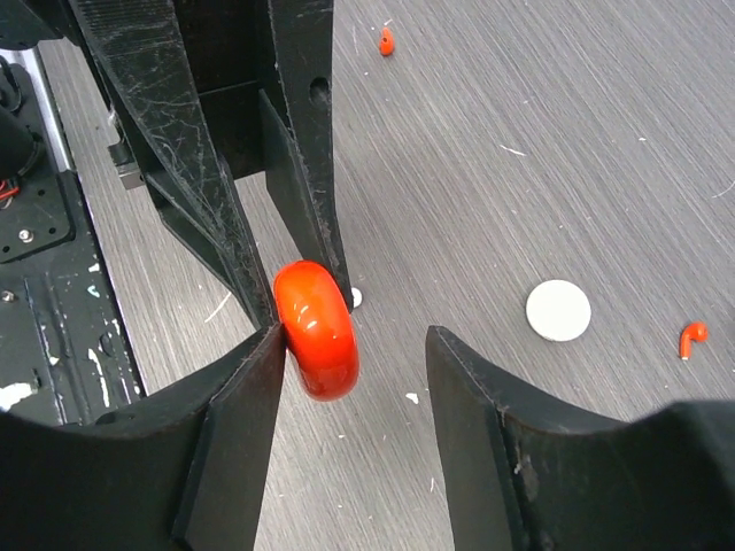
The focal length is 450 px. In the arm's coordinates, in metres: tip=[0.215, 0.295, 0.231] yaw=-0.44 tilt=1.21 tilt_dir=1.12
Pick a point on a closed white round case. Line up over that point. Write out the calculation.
Closed white round case: at (559, 311)
Going straight down, the gripper lands at: (354, 334)
Gap right in the image ≈ 0.163 m
Gap up in the image ≈ 0.059 m
Image right, in the arm's axes = (cos(yaw), sin(yaw)) = (cos(-0.44), sin(-0.44)) = (0.905, -0.426)
Image up, in the arm's axes = (-sin(yaw), cos(yaw)) = (0.426, 0.905)
Move = gap right × image right + gap up × image up = 0.163 × (0.905, -0.426) + 0.059 × (0.426, 0.905) = (0.173, -0.016) m
New position = tip + move = (0.215, 0.295) + (0.173, -0.016) = (0.388, 0.279) m
Length of the move = √(0.173² + (-0.016)²) = 0.174 m
Lined up already (within 0.02 m)? 0.174 ≥ 0.02, so no
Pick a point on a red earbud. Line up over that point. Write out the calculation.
Red earbud: at (689, 338)
Going straight down, the gripper lands at: (354, 334)
Gap right in the image ≈ 0.271 m
Gap up in the image ≈ 0.040 m
Image right, in the arm's axes = (cos(yaw), sin(yaw)) = (cos(-0.44), sin(-0.44)) = (0.905, -0.426)
Image up, in the arm's axes = (-sin(yaw), cos(yaw)) = (0.426, 0.905)
Move = gap right × image right + gap up × image up = 0.271 × (0.905, -0.426) + 0.040 × (0.426, 0.905) = (0.262, -0.079) m
New position = tip + move = (0.215, 0.295) + (0.262, -0.079) = (0.477, 0.216) m
Length of the move = √(0.262² + (-0.079)²) = 0.274 m
Lined up already (within 0.02 m)? 0.274 ≥ 0.02, so no
